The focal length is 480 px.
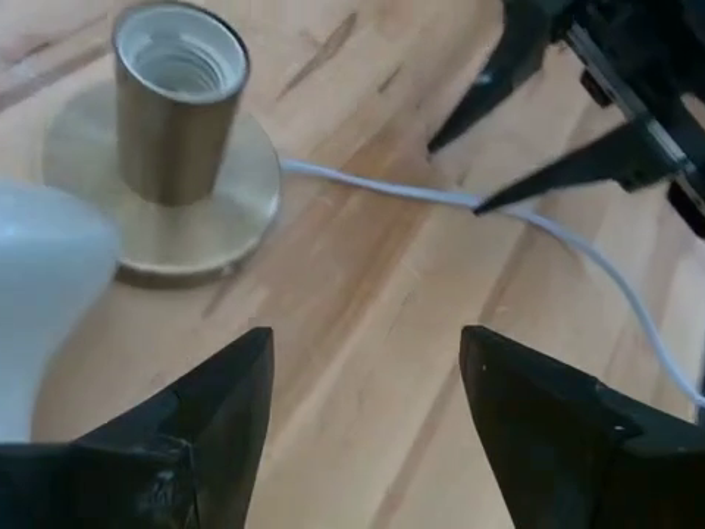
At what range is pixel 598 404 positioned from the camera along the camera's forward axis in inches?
2.77

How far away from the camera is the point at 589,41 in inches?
8.33

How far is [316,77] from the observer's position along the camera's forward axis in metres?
0.27

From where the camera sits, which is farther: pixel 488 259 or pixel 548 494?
pixel 488 259

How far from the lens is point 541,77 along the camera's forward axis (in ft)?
1.19

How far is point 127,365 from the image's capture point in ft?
0.57

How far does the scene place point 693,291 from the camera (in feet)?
1.09

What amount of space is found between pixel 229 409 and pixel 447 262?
0.20 meters

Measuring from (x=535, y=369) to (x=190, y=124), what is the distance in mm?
122

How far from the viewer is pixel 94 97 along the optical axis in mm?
209

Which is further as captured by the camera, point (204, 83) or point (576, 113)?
point (576, 113)

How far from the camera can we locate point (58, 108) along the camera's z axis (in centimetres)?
20.0

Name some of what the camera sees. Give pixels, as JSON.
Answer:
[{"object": "white cord", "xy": [560, 234]}]

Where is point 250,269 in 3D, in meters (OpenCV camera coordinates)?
(-0.045, 0.002, 0.208)

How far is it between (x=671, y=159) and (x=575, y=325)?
109 mm

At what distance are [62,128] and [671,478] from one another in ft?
0.76

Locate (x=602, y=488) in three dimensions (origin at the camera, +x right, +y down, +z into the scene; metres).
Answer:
(0.032, 0.029, 0.063)

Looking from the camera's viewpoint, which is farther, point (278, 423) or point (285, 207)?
point (285, 207)
